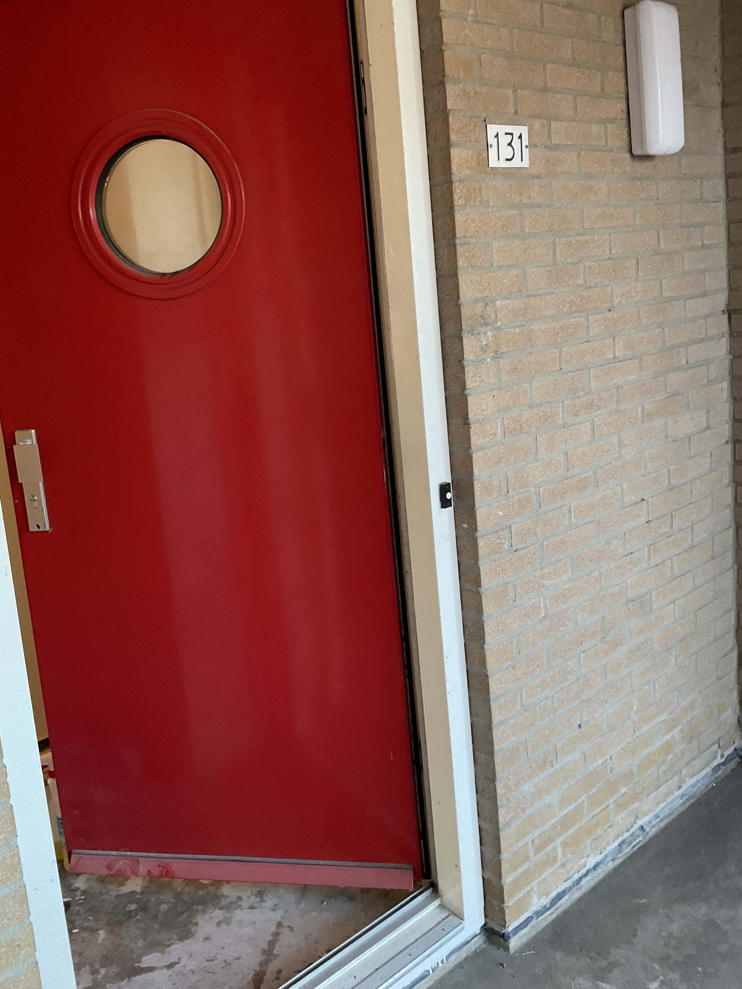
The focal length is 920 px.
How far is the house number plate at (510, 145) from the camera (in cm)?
193.9
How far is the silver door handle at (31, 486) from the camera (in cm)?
217.1
